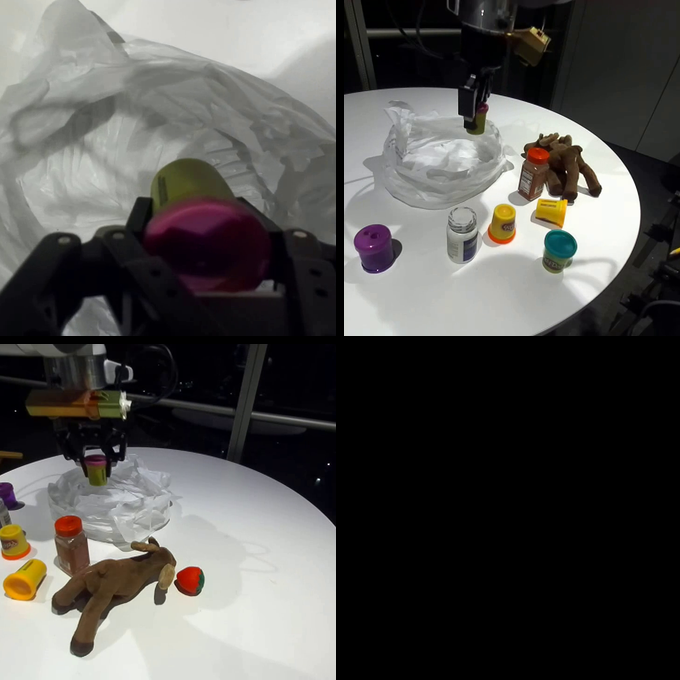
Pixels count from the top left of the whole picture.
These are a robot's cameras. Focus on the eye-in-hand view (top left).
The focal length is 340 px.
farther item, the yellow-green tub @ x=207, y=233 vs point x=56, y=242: the yellow-green tub @ x=207, y=233
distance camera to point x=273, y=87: 27.3 cm
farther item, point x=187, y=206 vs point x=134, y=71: point x=134, y=71
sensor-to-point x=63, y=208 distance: 26.2 cm
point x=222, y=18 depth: 25.8 cm
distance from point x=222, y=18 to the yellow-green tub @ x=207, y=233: 18.4 cm
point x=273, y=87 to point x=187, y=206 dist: 17.4 cm
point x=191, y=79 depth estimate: 25.4 cm
